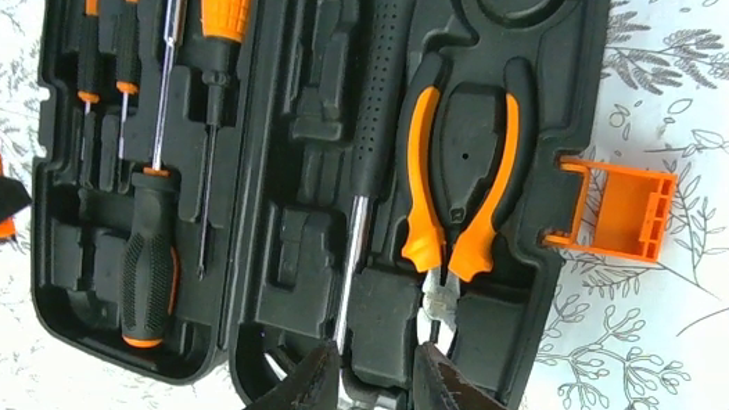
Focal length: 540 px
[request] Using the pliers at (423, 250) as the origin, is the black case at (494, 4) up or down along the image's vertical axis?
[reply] up
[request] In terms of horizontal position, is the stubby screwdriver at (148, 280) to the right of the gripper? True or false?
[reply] false
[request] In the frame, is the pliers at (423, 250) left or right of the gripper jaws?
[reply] right
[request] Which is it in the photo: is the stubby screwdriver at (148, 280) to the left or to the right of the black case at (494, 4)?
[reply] left
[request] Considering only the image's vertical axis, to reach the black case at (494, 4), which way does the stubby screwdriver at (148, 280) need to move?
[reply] up
